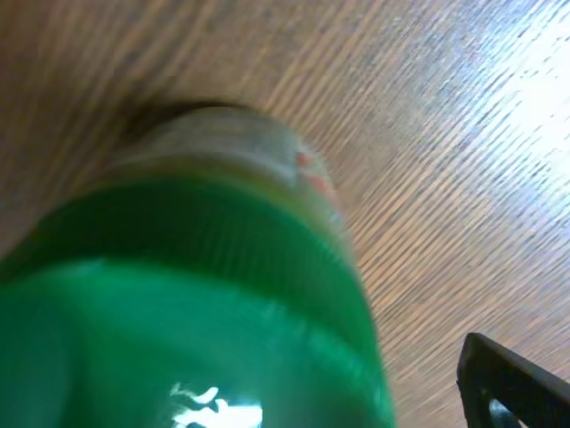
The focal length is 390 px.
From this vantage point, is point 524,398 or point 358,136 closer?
point 524,398

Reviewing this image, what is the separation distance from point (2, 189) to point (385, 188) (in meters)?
0.13

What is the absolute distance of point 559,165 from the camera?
12.1 centimetres

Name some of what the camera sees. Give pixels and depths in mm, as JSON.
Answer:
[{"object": "green cap", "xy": [149, 310], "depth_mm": 42}]

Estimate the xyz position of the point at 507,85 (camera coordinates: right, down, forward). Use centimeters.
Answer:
(6.2, -3.6, 11.0)

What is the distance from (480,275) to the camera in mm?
139

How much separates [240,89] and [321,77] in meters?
0.02

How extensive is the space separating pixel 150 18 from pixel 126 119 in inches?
1.16

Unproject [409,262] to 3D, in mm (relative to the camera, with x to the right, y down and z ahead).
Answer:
(43, 17, 136)

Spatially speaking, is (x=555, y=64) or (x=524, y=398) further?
(x=555, y=64)

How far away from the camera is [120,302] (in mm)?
41

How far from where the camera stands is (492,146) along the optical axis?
0.12 meters

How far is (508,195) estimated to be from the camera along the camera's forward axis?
125 millimetres

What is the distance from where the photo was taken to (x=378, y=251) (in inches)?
5.28

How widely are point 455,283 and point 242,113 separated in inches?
3.75

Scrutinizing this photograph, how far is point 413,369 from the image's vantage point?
16.0 cm

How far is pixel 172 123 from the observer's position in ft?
0.34
